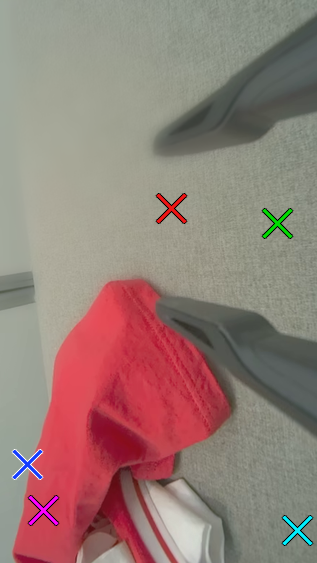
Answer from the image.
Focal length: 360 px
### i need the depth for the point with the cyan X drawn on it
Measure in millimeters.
Approx. 211 mm.

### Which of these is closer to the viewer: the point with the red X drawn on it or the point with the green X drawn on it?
The point with the green X drawn on it.

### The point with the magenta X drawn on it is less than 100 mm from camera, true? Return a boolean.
False

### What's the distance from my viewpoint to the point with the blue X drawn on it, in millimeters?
Approx. 817 mm.

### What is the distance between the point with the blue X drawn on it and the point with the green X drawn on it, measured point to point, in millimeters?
Approx. 843 mm.

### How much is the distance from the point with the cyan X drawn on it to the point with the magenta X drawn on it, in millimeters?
Approx. 161 mm.

